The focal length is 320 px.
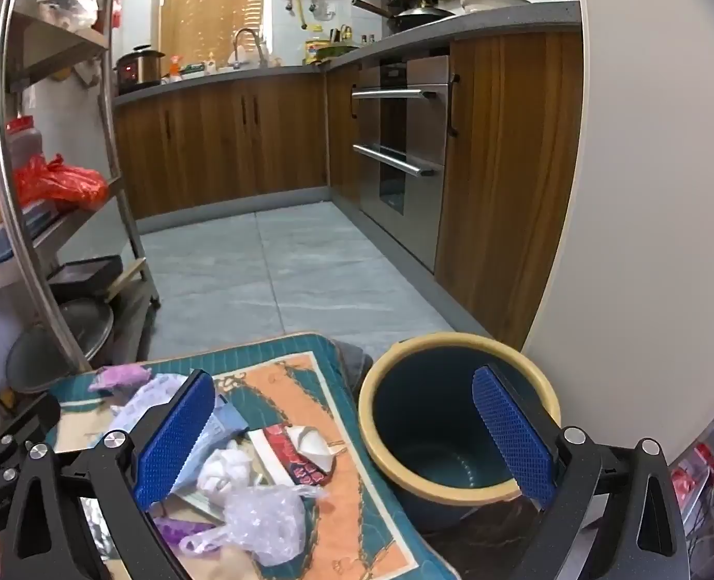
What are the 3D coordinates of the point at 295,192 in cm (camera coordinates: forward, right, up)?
(169.9, -33.8, 54.2)

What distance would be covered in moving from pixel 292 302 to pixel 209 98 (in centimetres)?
115.2

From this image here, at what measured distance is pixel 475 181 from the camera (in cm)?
63.3

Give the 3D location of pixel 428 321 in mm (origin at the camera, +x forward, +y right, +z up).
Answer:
(901, 207, -90)

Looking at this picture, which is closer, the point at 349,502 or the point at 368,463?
the point at 349,502

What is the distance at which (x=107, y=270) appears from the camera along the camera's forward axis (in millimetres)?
676

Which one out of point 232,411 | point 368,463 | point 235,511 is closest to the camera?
point 235,511

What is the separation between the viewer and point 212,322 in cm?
88.4

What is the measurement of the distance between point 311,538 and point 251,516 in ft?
0.244

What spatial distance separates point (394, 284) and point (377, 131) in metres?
0.541

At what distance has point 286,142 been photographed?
1.528 m

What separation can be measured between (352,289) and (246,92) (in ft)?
3.779

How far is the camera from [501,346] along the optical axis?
16.99 inches

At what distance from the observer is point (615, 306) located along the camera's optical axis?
0.284m

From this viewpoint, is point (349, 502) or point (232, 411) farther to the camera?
point (232, 411)

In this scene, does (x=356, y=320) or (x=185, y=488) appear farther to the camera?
(x=356, y=320)

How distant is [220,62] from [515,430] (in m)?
2.321

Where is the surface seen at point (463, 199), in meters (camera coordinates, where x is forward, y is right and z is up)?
(0.693, 0.248, 0.209)

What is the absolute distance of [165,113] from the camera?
1199 millimetres

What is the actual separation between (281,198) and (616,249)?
1.650m

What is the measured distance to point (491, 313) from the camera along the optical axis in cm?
68.0

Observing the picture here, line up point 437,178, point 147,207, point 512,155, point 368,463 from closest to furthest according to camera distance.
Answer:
point 368,463 → point 512,155 → point 437,178 → point 147,207

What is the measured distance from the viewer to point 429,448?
20.88 inches
